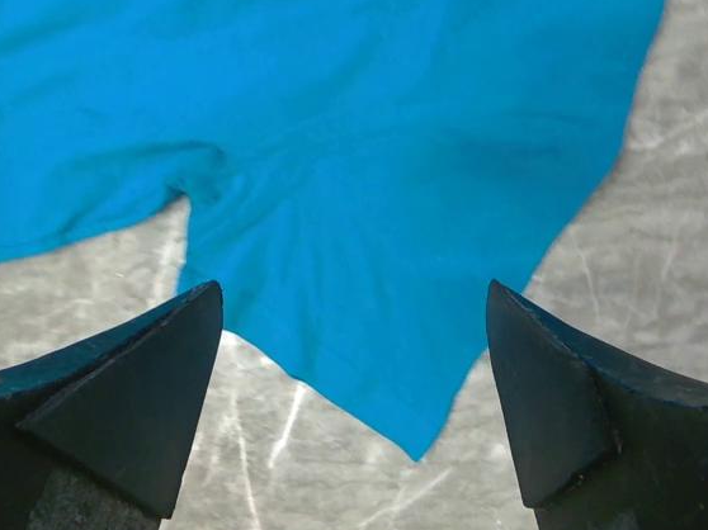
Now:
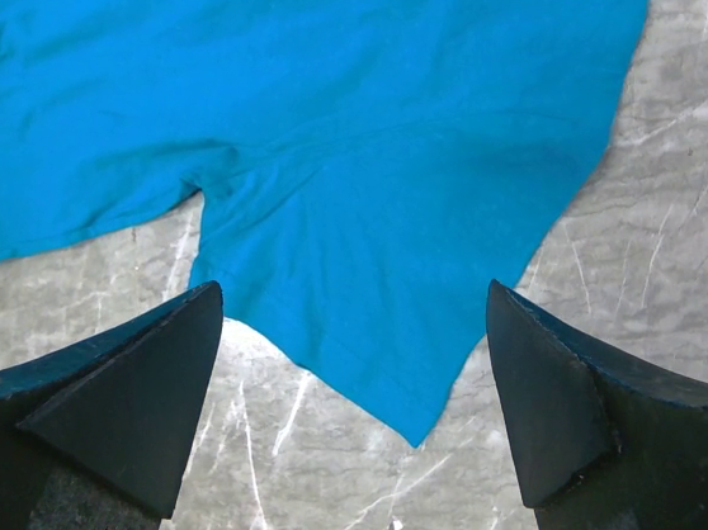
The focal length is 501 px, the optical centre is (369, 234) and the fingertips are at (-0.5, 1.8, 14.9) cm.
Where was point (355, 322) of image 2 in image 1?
[352, 333]
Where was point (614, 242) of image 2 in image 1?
[625, 251]
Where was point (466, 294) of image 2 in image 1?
[467, 303]
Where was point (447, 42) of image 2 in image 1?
[447, 37]
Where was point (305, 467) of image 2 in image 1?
[302, 479]
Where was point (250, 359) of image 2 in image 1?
[243, 370]
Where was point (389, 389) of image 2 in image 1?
[388, 401]
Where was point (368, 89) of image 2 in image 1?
[363, 87]
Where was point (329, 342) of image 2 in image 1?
[324, 354]
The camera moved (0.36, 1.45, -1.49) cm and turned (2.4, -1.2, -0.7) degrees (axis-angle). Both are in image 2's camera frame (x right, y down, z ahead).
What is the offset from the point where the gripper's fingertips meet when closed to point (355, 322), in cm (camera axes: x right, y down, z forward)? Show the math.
In image 1: (352, 333)
Lens distortion: small
Corrected for the turn = (352, 333) rotated by (-2.4, 1.2, 0.7) degrees = (361, 355)
Shift in y = 355 - 322 = 33 px
Pixels from centre = 355 - 234 = 121 px
Depth = (focal length · move down - pixels from centre · move ahead) / shift = (501 · 1.45 - 121 · (-1.49)) / 33 = (726.45 - (-180.29)) / 33 = 906.74 / 33 = 27.5 cm
Right of the camera = (x - centre x) · depth / focal length = (355 - 369) · 27.5 / 501 = -0.8 cm
Down from the camera = (y - centre y) · depth / focal length = (322 - 234) · 27.5 / 501 = 4.8 cm
Offset = (right, down, depth) - fingertips = (-0.8, 4.8, 27.5) - (-0.5, 1.8, 14.9) = (-0.3, 3.0, 12.6) cm
Between the fingers? no
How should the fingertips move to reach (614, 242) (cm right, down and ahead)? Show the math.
In image 1: (625, 251)
Lens distortion: small
Corrected for the turn = (625, 251) rotated by (-2.4, 1.2, 0.7) degrees = (639, 276)
Shift in y = 276 - 242 = 34 px
Pixels from centre = 276 - 234 = 42 px
Depth = (focal length · move down - pixels from centre · move ahead) / shift = (501 · 1.45 - 42 · (-1.49)) / 34 = (726.45 - (-62.58)) / 34 = 789.03 / 34 = 23.2 cm
Right of the camera ≈ 11.5 cm
Down from the camera ≈ 0.4 cm
Offset = (right, down, depth) - fingertips = (11.5, 0.4, 23.2) - (-0.5, 1.8, 14.9) = (12.0, -1.4, 8.3) cm
Between the fingers? no
